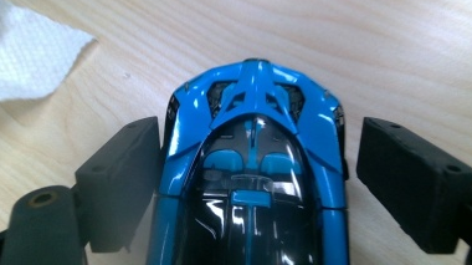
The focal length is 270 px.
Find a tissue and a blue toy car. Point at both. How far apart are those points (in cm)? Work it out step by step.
Tissue: at (26, 46), depth ≈ 14.9 cm
Blue toy car: at (251, 205), depth ≈ 7.0 cm
Difference across the image ≈ 13.5 cm
Depth difference = 14.9 − 7.0 = 7.9 cm
Total distance = √(difference across the image² + depth difference²) = √(13.5² + 7.9²) = 15.6 cm
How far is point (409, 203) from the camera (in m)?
0.070
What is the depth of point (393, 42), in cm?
14.0
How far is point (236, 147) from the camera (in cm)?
7.8
